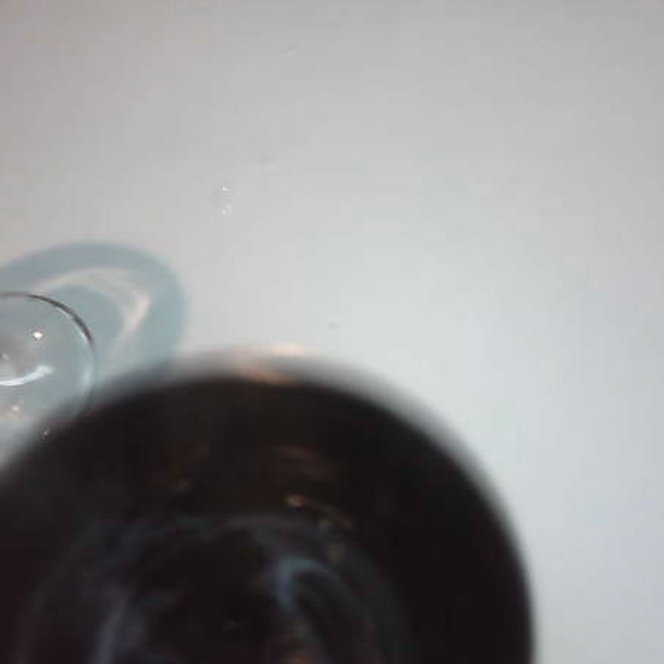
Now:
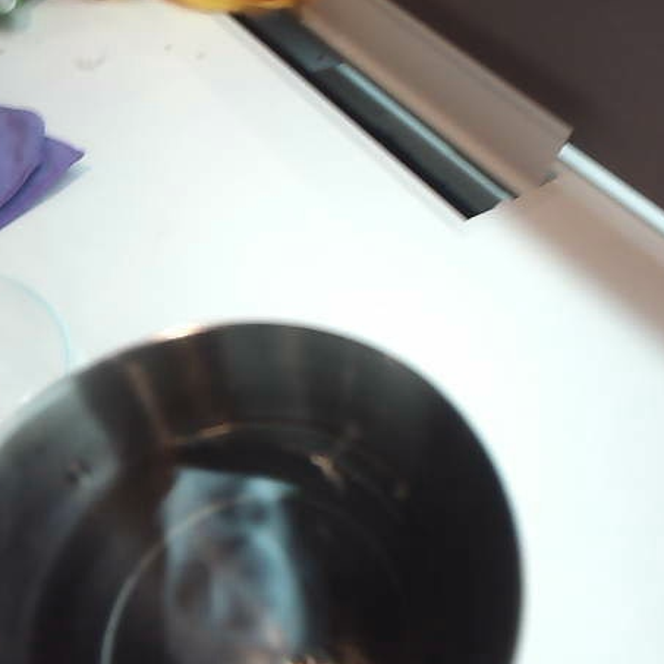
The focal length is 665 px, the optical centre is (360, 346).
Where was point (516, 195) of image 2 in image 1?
out of view
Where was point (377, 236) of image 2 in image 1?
out of view
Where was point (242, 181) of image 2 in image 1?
out of view
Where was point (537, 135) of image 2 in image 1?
out of view
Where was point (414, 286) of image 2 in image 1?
out of view
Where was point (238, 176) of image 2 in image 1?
out of view
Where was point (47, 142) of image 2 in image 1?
out of view
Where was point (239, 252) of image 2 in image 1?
out of view
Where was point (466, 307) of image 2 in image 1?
out of view
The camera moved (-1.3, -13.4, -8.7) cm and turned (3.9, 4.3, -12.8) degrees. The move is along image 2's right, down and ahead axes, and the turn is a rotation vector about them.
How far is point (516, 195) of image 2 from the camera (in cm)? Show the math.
In image 1: out of view, so can't triangulate
Estimated depth ≈ 55.1 cm
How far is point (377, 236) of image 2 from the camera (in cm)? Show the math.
In image 1: out of view, so can't triangulate
Estimated depth ≈ 49.0 cm
